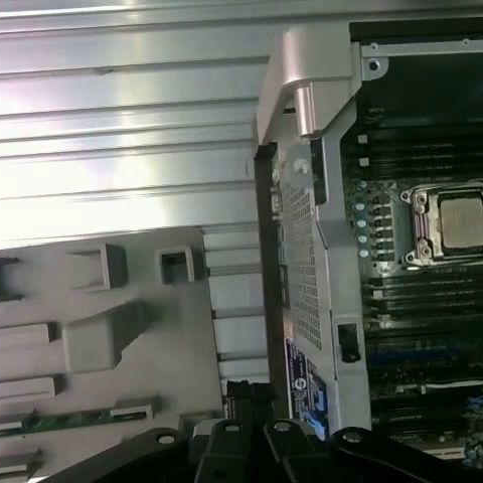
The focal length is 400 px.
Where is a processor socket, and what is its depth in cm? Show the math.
Pixel: (460, 218)
Opposite edges: (453, 184), (460, 262)
Span in the image = √((460 − 453)² + (262 − 184)²) = 78 px
Physical span ≈ 7.1 cm
Distance from the camera = focal length × physical span / span in the image = 400 × 7.1 / 78 = 36.4 cm
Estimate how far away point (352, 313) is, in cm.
20.4
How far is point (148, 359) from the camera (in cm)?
35.9
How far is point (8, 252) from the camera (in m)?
0.358
